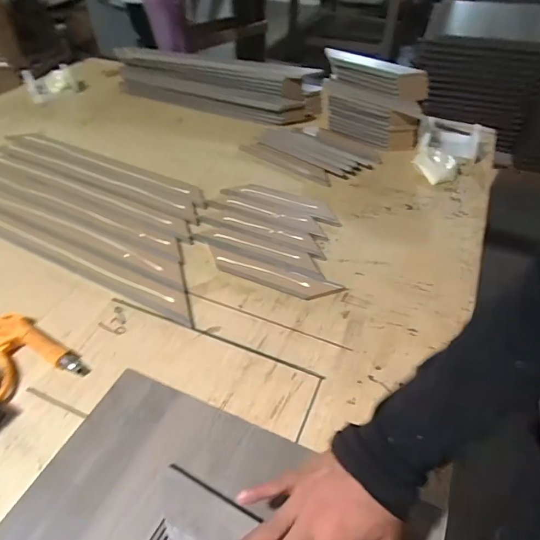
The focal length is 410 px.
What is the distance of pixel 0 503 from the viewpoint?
391 mm

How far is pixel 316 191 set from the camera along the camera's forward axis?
2.491 feet

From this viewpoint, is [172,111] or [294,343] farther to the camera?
[172,111]

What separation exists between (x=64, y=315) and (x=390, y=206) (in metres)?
0.552

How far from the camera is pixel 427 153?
84.7 cm

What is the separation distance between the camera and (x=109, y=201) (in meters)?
0.709

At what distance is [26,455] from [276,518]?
26.6 centimetres

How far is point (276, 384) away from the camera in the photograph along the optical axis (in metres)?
0.487

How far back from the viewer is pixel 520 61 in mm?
1939

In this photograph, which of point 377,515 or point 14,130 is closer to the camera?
point 377,515

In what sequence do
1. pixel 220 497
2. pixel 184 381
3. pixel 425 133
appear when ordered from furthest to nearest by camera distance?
1. pixel 425 133
2. pixel 184 381
3. pixel 220 497

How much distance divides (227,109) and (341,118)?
26.3cm

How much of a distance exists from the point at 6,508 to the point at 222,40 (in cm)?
251.8

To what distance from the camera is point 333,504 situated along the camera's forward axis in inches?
12.78

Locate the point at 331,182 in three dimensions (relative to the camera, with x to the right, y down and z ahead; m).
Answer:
(0.116, -0.166, 0.788)

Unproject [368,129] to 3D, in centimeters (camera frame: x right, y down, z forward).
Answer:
(20.6, -29.4, 86.6)

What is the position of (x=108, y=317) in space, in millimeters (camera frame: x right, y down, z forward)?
(-215, 64, 551)

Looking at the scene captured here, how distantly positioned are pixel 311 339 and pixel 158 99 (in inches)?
30.06

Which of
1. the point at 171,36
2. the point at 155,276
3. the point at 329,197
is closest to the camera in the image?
the point at 155,276

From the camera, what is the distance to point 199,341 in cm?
52.8

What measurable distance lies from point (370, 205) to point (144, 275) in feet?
1.336

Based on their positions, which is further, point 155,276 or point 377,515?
point 155,276

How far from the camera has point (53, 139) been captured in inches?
33.60
